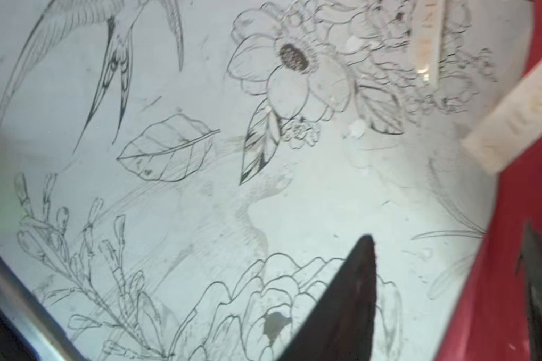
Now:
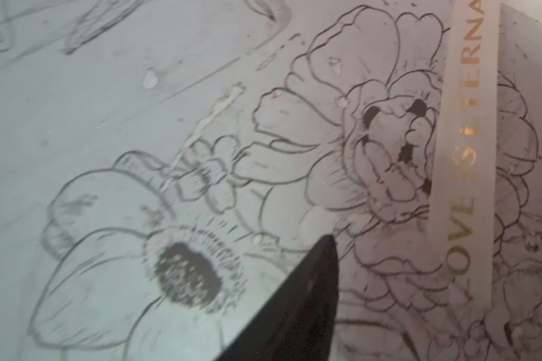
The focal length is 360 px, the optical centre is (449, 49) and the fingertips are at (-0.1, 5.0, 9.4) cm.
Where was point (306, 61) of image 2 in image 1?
out of view
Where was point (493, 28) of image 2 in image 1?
out of view
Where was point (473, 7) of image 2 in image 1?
out of view
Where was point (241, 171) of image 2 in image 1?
[318, 16]
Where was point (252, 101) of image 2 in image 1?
out of view
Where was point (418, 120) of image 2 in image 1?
[406, 2]
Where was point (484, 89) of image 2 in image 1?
out of view
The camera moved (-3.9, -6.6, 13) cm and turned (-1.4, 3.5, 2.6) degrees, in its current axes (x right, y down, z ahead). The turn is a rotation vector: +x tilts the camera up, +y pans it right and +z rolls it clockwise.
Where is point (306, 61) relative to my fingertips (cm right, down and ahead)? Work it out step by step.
In image 1: out of view, so can't triangulate
Depth ≈ 14.3 cm
Right of the camera = (x - centre x) × depth / focal length = (306 - 449) × 14.3 / 360 = -5.7 cm
Down from the camera = (y - centre y) × depth / focal length = (61 - 49) × 14.3 / 360 = 0.5 cm
Offset = (right, down, depth) - fingertips = (-5.7, 0.5, 14.3) - (-0.1, 5.0, 9.4) = (-5.6, -4.5, 4.9) cm
Would the fingertips close on that exact spot? no
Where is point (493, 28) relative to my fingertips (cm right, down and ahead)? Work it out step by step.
In image 1: out of view, so can't triangulate
Depth ≈ 14.3 cm
Right of the camera = (x - centre x) × depth / focal length = (493 - 449) × 14.3 / 360 = 1.7 cm
Down from the camera = (y - centre y) × depth / focal length = (28 - 49) × 14.3 / 360 = -0.8 cm
Offset = (right, down, depth) - fingertips = (1.7, -0.8, 14.3) - (-0.1, 5.0, 9.4) = (1.8, -5.8, 4.9) cm
Would the fingertips close on that exact spot? no
